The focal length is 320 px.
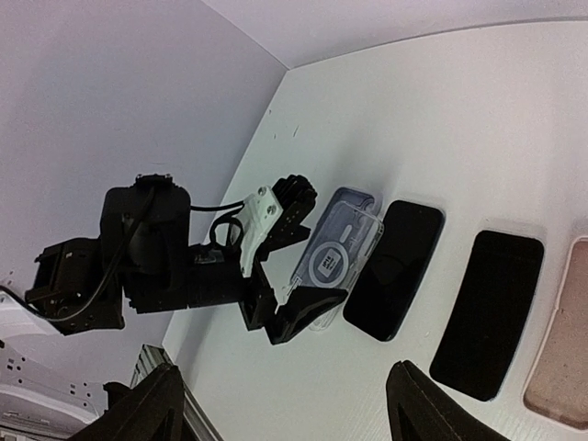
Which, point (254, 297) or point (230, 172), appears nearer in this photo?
point (254, 297)

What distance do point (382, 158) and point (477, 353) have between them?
263mm

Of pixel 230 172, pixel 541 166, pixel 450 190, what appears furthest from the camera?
pixel 230 172

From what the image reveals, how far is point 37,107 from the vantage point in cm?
42.5

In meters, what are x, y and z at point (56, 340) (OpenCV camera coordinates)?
(-0.482, 0.249, 0.507)

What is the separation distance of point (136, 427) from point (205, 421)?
472mm

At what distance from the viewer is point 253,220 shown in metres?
0.273

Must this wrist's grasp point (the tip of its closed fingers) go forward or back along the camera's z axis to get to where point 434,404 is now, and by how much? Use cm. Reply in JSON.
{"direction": "back", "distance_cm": 2.8}

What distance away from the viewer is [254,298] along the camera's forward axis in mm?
284

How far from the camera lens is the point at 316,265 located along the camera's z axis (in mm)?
401

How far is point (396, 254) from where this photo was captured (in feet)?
1.057

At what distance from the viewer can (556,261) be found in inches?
7.93

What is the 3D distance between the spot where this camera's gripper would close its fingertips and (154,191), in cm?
18.1

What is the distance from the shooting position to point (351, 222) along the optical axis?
386 mm

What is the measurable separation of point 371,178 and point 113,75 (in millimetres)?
509

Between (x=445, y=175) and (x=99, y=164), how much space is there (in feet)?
1.870

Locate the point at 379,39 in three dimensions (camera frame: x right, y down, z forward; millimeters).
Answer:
(172, -337, 506)

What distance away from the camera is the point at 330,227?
16.10 inches

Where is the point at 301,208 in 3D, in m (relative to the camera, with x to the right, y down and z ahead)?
(0.012, -0.010, 0.252)

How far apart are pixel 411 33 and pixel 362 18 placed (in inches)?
3.55

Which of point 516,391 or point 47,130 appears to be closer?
point 516,391

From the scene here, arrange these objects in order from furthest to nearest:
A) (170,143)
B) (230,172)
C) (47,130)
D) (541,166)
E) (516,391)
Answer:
(230,172) > (170,143) > (47,130) > (541,166) > (516,391)

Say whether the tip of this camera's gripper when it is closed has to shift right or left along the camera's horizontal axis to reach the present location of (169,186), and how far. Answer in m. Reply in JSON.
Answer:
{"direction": "left", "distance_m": 0.090}

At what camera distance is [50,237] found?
48.1 cm

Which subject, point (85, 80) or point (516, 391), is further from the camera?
point (85, 80)

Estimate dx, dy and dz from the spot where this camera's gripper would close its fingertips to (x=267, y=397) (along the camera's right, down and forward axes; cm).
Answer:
(-2.5, 18.0, 28.0)

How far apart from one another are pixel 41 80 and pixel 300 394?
26.18 inches
